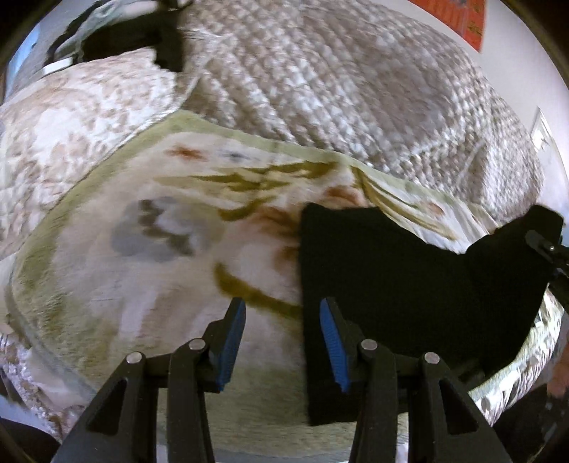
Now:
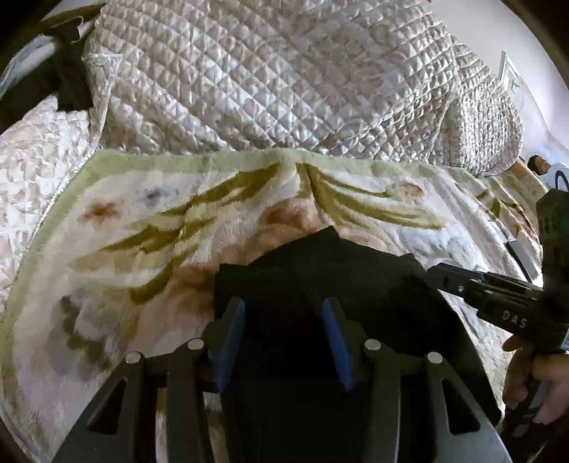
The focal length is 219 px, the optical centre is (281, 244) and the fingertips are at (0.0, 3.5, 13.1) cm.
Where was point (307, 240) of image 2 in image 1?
[363, 209]
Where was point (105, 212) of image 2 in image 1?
[192, 154]
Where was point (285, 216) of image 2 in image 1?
[344, 194]
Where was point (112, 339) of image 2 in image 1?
[197, 237]
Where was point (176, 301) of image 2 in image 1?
[258, 225]
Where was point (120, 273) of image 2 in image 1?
[209, 196]
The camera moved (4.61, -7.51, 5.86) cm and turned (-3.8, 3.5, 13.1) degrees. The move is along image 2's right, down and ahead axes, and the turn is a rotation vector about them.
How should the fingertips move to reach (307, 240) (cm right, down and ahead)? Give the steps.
Match in image 1: (363, 209)
Lens distortion: small
Without the rotation = (363, 209) rotated by (3.8, -3.5, -13.1) degrees = (338, 179)
Parallax in y = 179 - 240 = -61 px
Pixels from centre = 179 - 244 = -65 px
Depth = (focal length * move down - pixels from centre * move ahead) / parallax = (219 * (-7.51) - (-65) * 5.86) / (-61) = (-1644.69 - (-380.9)) / (-61) = -1263.79 / (-61) = 20.7 cm
Right of the camera = (x - centre x) * depth / focal length = (307 - 281) * 20.7 / 219 = 2.5 cm
Down from the camera = (y - centre y) * depth / focal length = (240 - 244) * 20.7 / 219 = -0.4 cm
Offset = (right, down, depth) - fingertips = (2.5, -0.4, 20.7) - (0.0, 3.5, 13.1) = (2.5, -3.9, 7.6) cm
Between the fingers? no
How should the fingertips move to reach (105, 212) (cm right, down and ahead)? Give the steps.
Match in image 1: (192, 154)
Lens distortion: large, but it mostly cancels out here
Without the rotation = (192, 154) rotated by (3.8, -3.5, -13.1) degrees = (152, 159)
Parallax in y = 159 - 212 = -53 px
Pixels from centre = 159 - 244 = -85 px
Depth = (focal length * move down - pixels from centre * move ahead) / parallax = (219 * (-7.51) - (-85) * 5.86) / (-53) = (-1644.69 - (-498.1)) / (-53) = -1146.59 / (-53) = 21.6 cm
Right of the camera ≈ -22.9 cm
Down from the camera ≈ -4.2 cm
Offset = (right, down, depth) - fingertips = (-22.9, -4.2, 21.6) - (0.0, 3.5, 13.1) = (-22.9, -7.7, 8.5) cm
Between the fingers? no
